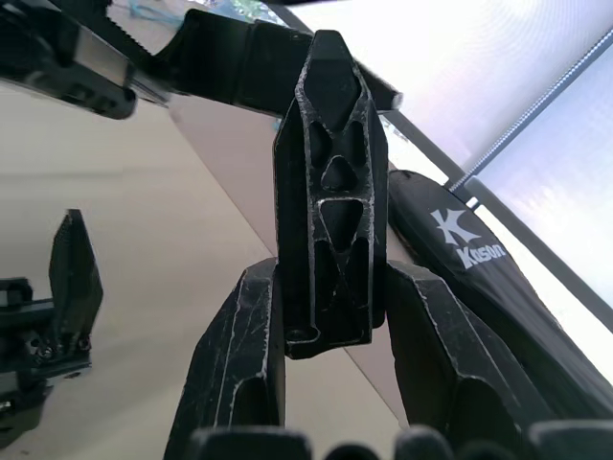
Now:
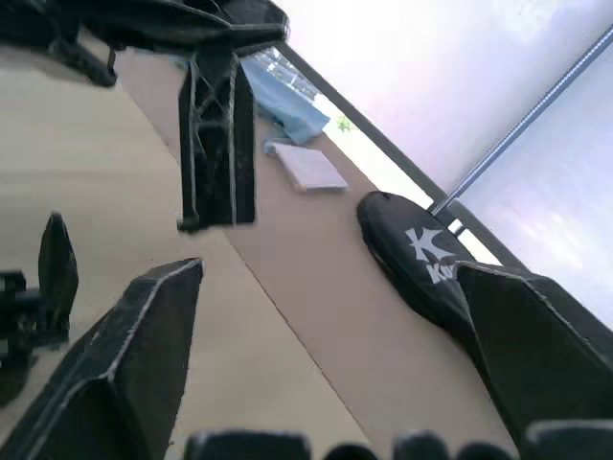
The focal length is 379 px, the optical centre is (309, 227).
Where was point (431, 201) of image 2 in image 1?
[447, 178]
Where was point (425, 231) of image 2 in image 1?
[450, 212]
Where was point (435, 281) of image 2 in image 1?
[467, 266]
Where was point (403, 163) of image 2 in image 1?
[418, 139]
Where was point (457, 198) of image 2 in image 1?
[475, 176]
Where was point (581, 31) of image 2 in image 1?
out of view
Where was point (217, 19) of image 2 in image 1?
moved
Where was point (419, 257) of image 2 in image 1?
[448, 240]
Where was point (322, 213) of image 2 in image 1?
hidden
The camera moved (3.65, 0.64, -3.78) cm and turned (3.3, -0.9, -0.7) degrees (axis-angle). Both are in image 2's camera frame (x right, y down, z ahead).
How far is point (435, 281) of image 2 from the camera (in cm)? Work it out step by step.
In image 1: (467, 266)
Lens distortion: small
With the camera's turn undone = (467, 266) rotated by (-3.3, 0.9, 0.7) degrees = (475, 291)
Shift in x = 475 - 435 = 40 px
Pixels from centre = 475 - 309 = 166 px
Depth = (focal length * move right - pixels from centre * move ahead) / shift = (379 * 3.65 - 166 * (-3.78)) / 40 = (1383.35 - (-627.48)) / 40 = 2010.83 / 40 = 50.3 cm
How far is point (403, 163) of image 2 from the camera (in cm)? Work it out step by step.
In image 1: (418, 139)
Lens distortion: small
With the camera's turn undone = (418, 139) rotated by (-3.3, 0.9, 0.7) degrees = (424, 163)
Shift in x = 424 - 403 = 21 px
Pixels from centre = 424 - 309 = 115 px
Depth = (focal length * move right - pixels from centre * move ahead) / shift = (379 * 3.65 - 115 * (-3.78)) / 21 = (1383.35 - (-434.7)) / 21 = 1818.05 / 21 = 86.6 cm
